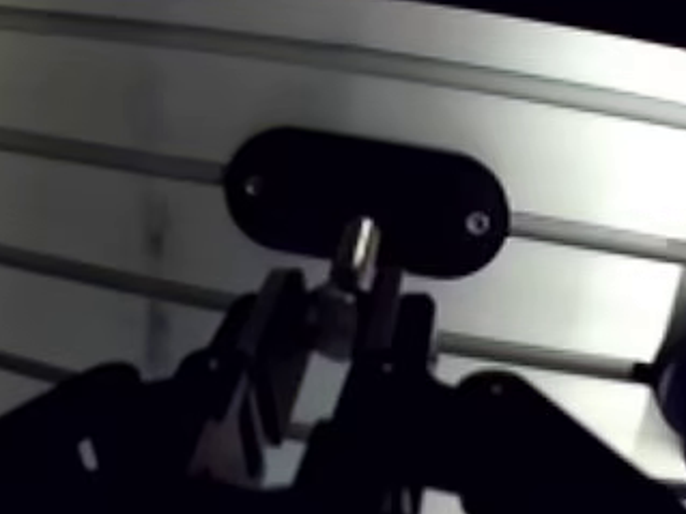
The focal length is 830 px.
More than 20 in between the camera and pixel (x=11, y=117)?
no
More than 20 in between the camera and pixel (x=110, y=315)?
no
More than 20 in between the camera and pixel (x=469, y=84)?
no
